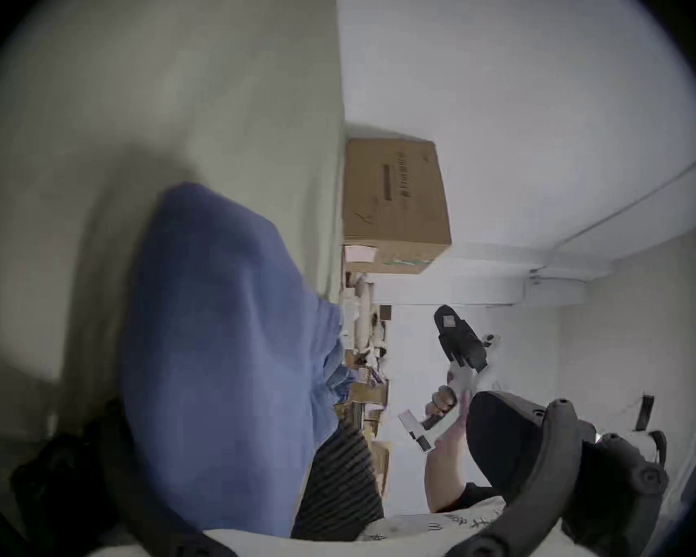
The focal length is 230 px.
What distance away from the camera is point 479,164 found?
118.1 cm

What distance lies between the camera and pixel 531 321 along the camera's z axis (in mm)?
3184

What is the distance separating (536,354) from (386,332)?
2815 mm

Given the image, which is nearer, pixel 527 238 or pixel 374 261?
pixel 374 261

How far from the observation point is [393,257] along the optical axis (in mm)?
1138

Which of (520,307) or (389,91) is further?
(520,307)

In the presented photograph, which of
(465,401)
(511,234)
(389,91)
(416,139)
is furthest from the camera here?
(511,234)

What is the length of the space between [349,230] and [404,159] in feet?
1.64

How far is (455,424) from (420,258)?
0.90 metres

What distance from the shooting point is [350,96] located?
2.700 ft

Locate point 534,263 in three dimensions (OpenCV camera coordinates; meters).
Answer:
(2.576, -0.237, 2.541)

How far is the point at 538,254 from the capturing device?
248.4 centimetres

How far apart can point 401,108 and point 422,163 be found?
0.30m

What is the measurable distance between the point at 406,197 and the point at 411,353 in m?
2.67

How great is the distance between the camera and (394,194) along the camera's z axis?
100.8 cm

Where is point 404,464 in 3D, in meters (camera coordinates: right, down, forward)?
(0.912, 2.857, 2.759)

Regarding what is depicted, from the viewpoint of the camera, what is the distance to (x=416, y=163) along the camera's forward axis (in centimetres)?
105.6

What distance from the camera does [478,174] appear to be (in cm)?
127.1

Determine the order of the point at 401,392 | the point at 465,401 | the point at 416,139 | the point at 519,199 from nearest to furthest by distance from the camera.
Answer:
1. the point at 465,401
2. the point at 416,139
3. the point at 519,199
4. the point at 401,392

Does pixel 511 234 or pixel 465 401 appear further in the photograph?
pixel 511 234

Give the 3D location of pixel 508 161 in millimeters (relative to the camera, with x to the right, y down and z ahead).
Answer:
(985, -721, 1086)

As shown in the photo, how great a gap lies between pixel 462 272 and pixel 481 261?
1.607ft

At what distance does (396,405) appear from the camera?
2982 millimetres
